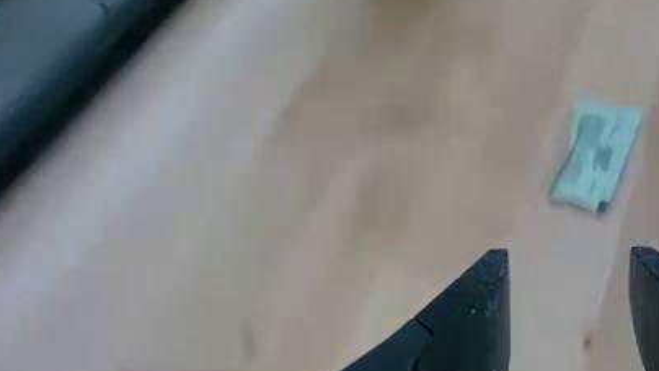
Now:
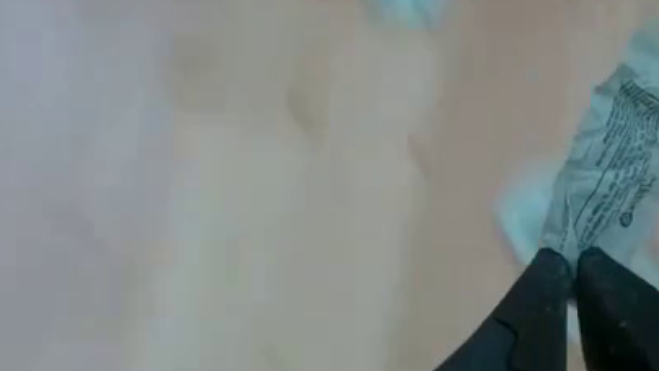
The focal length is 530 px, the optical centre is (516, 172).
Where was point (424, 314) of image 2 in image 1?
out of view
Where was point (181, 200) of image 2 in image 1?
[354, 328]
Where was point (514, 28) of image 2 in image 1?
out of view
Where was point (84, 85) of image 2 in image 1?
[278, 199]
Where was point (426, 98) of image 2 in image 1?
[598, 279]
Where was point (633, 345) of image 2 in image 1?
on the gripper
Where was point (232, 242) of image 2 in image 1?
out of view
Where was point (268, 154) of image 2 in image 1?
hidden
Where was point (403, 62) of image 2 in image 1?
[578, 241]
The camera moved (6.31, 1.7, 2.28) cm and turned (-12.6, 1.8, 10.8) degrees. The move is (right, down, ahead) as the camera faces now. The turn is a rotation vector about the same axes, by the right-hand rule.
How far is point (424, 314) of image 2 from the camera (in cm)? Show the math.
Same point in image 1: out of view, so can't triangulate
Estimated depth ≈ 17.3 cm
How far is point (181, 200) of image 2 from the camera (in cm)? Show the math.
Same point in image 1: (354, 328)
Lens distortion: small
Corrected for the turn = (354, 328) rotated by (12.6, -1.8, -10.8) degrees = (364, 236)
Shift in x = 364 - 181 = 183 px
Pixels from centre = 364 - 516 = -152 px
Depth = (focal length · move right - pixels from centre · move ahead) / shift = (530 · 6.31 - (-152) · 2.28) / 183 = (3344.3 - (-346.56)) / 183 = 3690.86 / 183 = 20.2 cm
